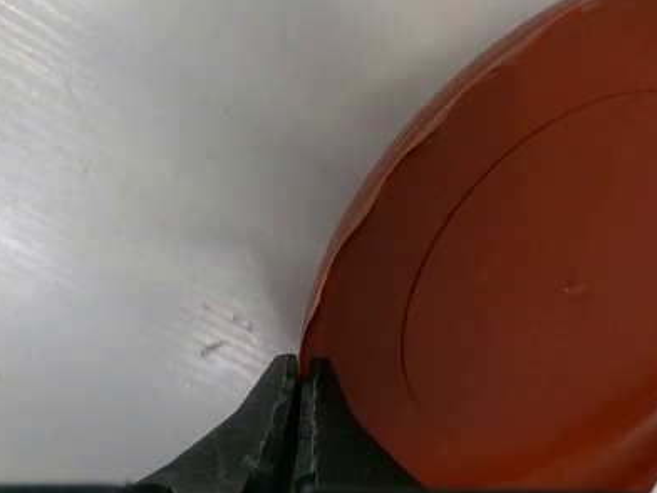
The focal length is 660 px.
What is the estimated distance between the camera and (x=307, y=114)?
17.1 cm

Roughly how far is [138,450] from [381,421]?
74 mm

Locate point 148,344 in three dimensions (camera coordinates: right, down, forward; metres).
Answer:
(-0.051, 0.028, 0.183)

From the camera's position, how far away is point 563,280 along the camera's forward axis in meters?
0.184

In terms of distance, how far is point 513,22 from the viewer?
0.174 meters

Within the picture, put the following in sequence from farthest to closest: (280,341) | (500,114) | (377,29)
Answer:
1. (280,341)
2. (377,29)
3. (500,114)

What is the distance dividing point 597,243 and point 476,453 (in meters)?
0.075

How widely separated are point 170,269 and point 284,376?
0.216ft

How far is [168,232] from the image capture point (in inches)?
6.84

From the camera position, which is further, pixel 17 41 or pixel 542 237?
pixel 542 237

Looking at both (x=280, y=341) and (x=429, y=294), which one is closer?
(x=429, y=294)

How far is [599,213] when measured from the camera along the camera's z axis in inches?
6.91

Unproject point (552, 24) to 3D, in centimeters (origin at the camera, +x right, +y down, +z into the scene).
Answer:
(4.5, -4.4, 13.4)

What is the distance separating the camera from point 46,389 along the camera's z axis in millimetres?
181

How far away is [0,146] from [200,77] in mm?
50

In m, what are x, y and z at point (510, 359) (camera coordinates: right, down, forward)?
(0.053, 0.033, 0.191)

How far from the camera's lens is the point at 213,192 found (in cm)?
17.3

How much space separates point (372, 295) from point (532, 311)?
5.5cm

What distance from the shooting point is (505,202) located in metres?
0.163

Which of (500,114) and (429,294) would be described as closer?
(500,114)

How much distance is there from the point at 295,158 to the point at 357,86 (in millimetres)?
24

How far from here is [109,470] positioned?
19.3 cm

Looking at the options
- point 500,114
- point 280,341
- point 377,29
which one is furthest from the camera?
point 280,341
